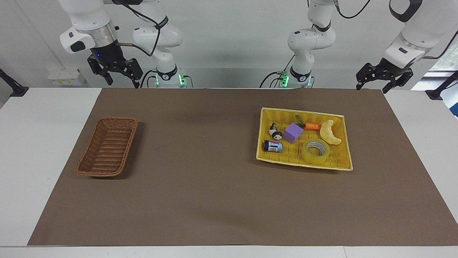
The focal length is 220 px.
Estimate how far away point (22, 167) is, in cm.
94.2
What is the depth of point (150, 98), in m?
1.203
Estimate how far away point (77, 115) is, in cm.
111.7
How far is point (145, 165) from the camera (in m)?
0.959
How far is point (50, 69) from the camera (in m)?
1.853
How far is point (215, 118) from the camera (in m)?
1.125
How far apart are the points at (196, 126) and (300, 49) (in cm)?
67.1
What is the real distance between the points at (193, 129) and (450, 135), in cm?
127.5
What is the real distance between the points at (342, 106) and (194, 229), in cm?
95.5
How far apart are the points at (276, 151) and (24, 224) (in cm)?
101.5
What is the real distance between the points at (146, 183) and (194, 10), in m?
1.203
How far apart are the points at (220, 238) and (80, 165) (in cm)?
63.3
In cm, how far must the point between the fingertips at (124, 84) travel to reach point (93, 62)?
10.5
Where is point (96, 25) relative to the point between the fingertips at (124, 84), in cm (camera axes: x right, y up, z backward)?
2.9, 9.8, 19.7
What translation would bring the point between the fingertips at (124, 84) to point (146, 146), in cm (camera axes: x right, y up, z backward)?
-4.0, -22.4, -30.2
